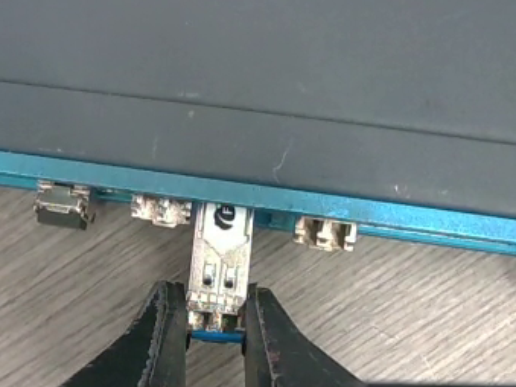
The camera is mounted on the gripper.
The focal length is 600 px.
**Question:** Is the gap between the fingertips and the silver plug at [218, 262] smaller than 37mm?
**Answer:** Yes.

